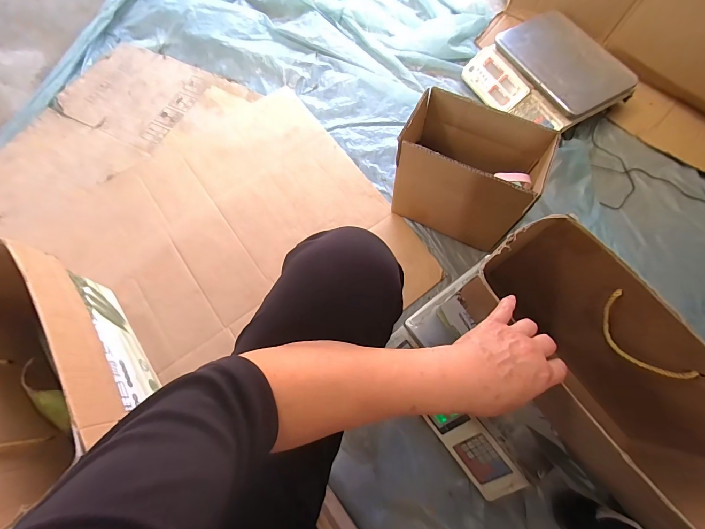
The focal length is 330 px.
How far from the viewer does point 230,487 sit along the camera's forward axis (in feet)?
0.711

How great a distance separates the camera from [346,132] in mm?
918

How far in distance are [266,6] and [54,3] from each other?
0.757m

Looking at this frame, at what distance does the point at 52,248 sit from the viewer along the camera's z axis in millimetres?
819

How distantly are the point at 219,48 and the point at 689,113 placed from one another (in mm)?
1370

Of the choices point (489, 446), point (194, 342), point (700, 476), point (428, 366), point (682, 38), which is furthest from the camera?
point (682, 38)

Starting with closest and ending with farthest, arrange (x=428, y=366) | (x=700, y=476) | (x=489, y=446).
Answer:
(x=428, y=366) → (x=700, y=476) → (x=489, y=446)

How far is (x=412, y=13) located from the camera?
1077 millimetres

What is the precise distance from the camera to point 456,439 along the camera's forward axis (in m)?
0.631

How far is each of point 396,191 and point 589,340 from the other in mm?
452

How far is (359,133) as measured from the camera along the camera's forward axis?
0.914 m

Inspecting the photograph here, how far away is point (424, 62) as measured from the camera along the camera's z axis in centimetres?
98.0

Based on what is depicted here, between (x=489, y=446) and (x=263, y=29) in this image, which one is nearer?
(x=489, y=446)

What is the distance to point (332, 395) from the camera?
26.1cm

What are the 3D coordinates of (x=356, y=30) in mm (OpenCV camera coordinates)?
(15, -743, 1036)

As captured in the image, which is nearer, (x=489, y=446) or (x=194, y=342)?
(x=489, y=446)

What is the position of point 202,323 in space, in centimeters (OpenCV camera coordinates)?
(-33.0, 12.9, 75.8)

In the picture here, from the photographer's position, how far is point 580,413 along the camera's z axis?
340mm

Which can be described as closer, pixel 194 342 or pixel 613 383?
pixel 613 383

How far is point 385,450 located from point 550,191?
2.366 feet

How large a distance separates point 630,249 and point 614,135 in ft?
1.103

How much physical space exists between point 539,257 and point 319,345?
1.277 feet

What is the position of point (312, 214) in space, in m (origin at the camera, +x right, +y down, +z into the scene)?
(-0.096, -0.126, 0.827)
